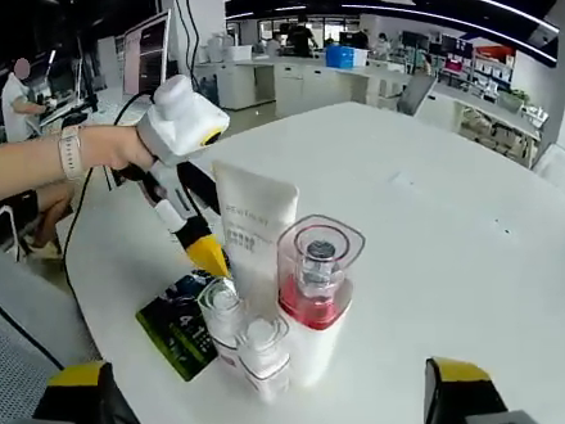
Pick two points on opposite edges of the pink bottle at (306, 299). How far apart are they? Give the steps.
True size ≈ 4.1 cm
Opposite edges: (278, 293), (347, 309)
Size in the image = √((347 − 278)² + (309 − 293)²) = 71 px
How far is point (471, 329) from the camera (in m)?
0.244
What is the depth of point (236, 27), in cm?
416.6
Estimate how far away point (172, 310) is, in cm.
29.2
